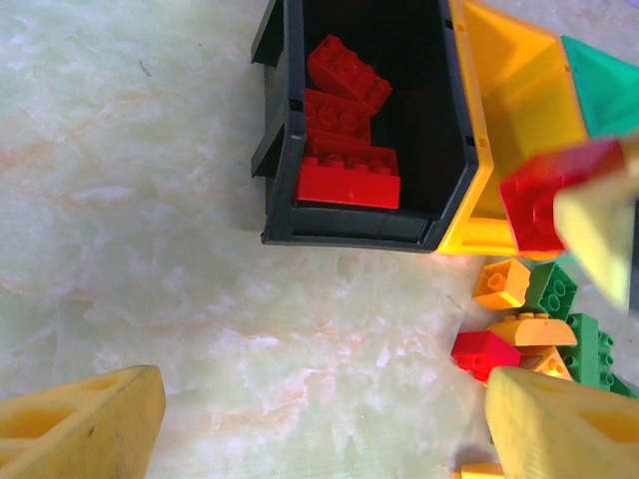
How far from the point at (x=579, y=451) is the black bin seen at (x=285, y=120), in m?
~0.171 m

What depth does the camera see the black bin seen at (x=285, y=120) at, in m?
~0.193 m

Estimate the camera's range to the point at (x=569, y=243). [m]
~0.134 m

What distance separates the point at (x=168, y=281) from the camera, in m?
~0.221 m

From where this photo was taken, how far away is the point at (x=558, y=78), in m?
~0.311 m

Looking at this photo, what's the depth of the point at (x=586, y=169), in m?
~0.132 m

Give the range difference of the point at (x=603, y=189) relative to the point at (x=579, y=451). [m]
~0.055 m

